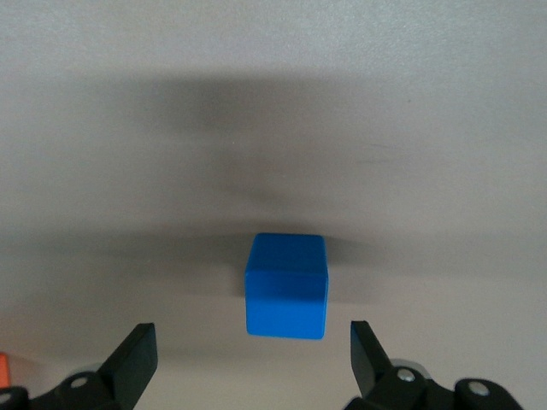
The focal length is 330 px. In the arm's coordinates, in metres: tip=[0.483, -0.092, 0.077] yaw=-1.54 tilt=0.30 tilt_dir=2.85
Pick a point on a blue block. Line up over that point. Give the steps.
Blue block: at (285, 272)
Going straight down, the gripper lands at: (262, 282)
Offset right in the picture ≈ 0.014 m
Offset up in the picture ≈ 0.007 m
Picture right, in the arm's axes = (cos(yaw), sin(yaw)) = (cos(-1.54), sin(-1.54)) = (0.031, -1.000)
Picture up, in the arm's axes = (-sin(yaw), cos(yaw)) = (1.000, 0.031)
Move = offset right · picture right + offset up · picture up = 0.014 · (0.031, -1.000) + 0.007 · (1.000, 0.031) = (0.007, -0.014) m
New position = tip + move = (0.483, -0.092) + (0.007, -0.014) = (0.490, -0.106) m
Distance to move = √(0.007² + (-0.014)²) = 0.016 m
Already lined up (within 0.02 m)? 0.016 < 0.02, so yes
